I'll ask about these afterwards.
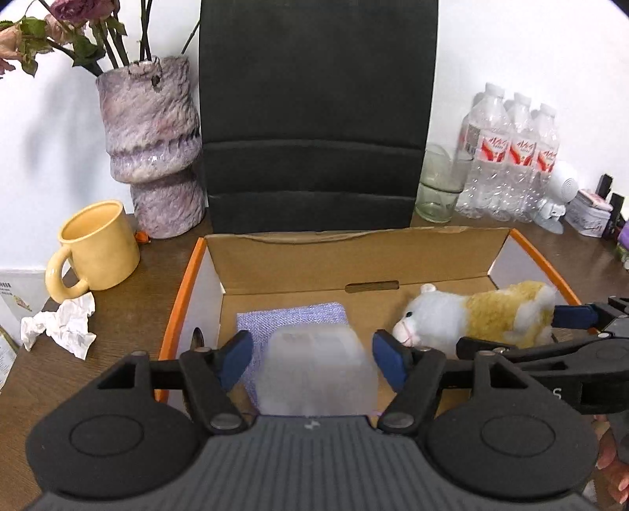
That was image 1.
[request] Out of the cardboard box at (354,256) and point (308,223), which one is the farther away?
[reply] point (308,223)
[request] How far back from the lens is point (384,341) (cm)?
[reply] 12.8
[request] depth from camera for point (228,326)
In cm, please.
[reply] 26.0
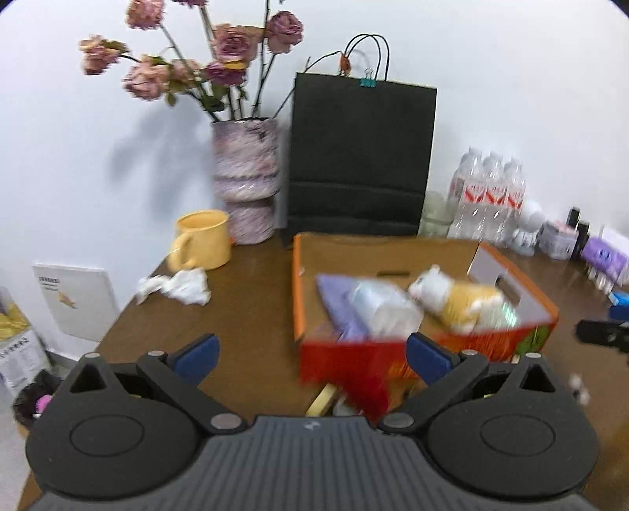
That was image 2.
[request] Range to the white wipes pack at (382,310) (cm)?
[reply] 31.3
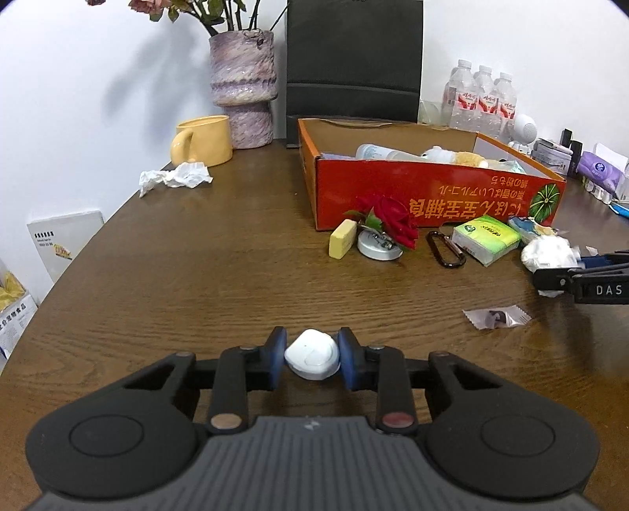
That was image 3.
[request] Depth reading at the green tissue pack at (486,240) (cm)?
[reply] 23.4
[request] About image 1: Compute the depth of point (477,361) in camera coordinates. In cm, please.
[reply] 8.5
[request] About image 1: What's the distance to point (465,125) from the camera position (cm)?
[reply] 38.5
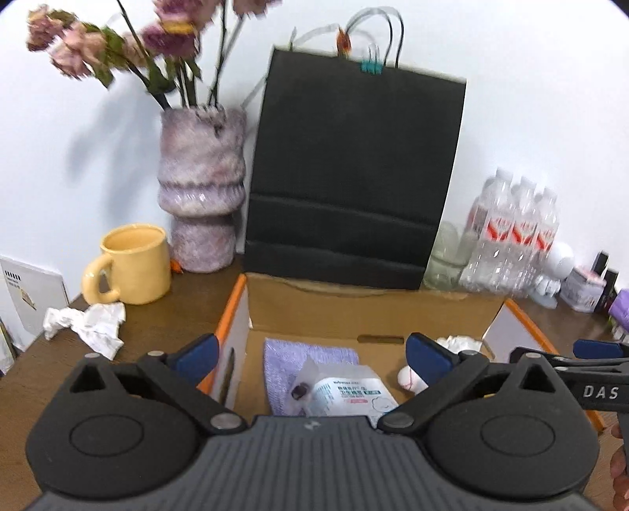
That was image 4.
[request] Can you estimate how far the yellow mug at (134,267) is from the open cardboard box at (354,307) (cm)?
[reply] 26.6
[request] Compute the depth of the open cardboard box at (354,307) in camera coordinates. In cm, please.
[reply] 31.7
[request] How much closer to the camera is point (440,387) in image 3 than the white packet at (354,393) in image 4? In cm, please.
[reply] 12.1
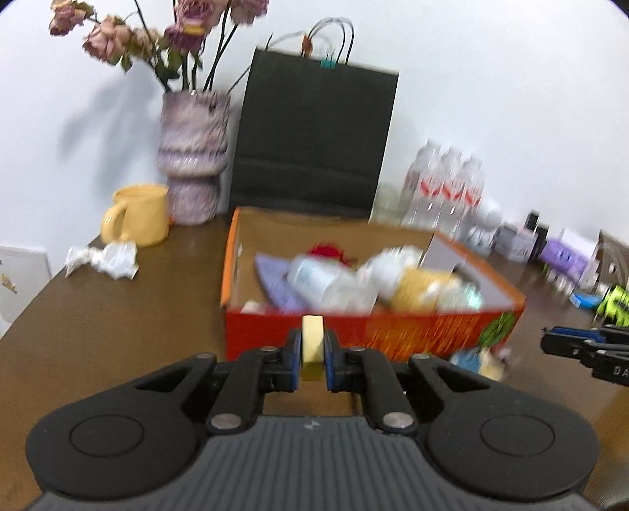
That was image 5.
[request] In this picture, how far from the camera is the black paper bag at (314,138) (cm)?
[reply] 46.6
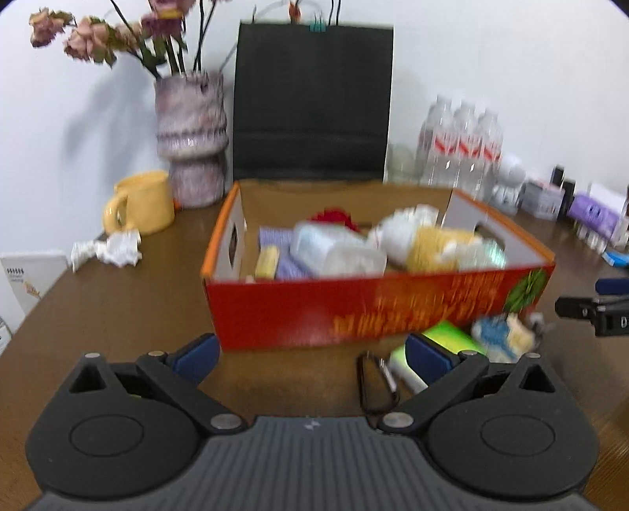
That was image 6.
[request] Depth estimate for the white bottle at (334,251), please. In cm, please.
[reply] 25.1
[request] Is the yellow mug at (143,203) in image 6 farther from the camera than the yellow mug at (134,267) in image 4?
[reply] yes
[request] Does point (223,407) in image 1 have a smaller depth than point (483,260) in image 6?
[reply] yes
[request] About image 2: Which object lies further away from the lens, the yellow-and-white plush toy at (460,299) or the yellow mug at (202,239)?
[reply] yellow mug
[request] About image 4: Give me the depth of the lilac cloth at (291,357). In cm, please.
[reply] 27.4
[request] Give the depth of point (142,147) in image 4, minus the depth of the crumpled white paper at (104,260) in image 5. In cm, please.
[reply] 12.8
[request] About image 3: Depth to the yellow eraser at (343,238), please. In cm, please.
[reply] 23.3
